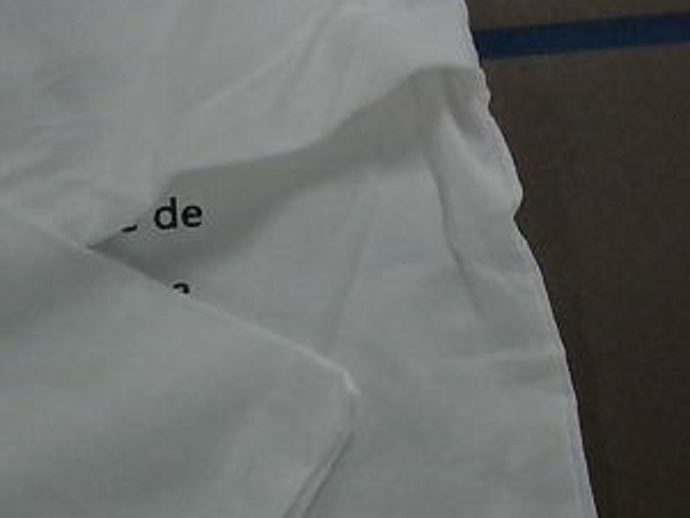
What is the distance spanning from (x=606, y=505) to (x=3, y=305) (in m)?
0.171

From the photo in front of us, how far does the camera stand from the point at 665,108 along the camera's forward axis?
310 mm

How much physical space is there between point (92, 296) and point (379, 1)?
0.386 feet

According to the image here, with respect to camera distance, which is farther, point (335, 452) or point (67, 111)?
point (67, 111)

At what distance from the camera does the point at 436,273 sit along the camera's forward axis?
0.970 feet

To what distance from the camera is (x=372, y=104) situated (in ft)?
0.978

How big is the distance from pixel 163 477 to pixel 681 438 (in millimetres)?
138

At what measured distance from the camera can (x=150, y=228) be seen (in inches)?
11.81

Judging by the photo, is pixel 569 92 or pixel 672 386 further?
pixel 569 92

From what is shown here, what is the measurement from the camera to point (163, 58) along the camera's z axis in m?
0.313

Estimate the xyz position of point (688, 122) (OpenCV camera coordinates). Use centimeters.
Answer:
(10.1, -4.0, 30.8)

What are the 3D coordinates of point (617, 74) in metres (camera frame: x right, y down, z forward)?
(0.081, -0.055, 0.313)

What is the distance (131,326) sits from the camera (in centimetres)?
29.1

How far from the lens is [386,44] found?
29.5cm

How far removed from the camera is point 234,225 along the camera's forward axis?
0.300 meters

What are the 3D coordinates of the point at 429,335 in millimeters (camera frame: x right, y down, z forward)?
(23, 21, 291)

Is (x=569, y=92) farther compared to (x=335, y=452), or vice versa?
(x=569, y=92)

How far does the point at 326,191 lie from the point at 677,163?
0.102 meters

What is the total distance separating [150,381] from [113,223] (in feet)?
0.154

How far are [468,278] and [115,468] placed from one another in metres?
0.108

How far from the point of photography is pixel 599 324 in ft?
0.958
